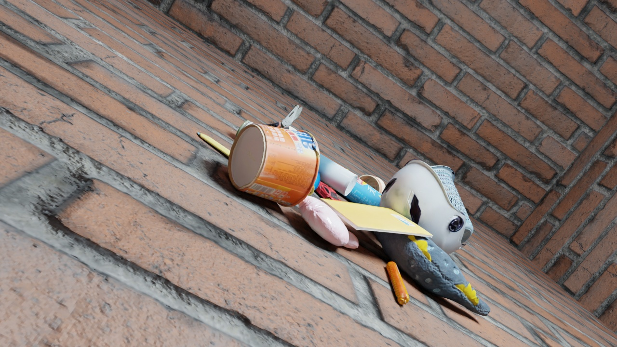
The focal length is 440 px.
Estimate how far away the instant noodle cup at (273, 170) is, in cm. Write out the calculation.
Edges: (228, 164), (319, 164)
Physical span ≈ 16.7 cm
Span in the image = 319 − 228 = 91 px
Distance from the camera = focal length × physical span / span in the image = 440 × 16.7 / 91 = 80.7 cm
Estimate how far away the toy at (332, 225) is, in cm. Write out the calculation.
Edges: (305, 198), (355, 248)
Physical span ≈ 13.7 cm
Span in the image = √((355 − 305)² + (248 − 198)²) = 71 px
Distance from the camera = focal length × physical span / span in the image = 440 × 13.7 / 71 = 84.9 cm
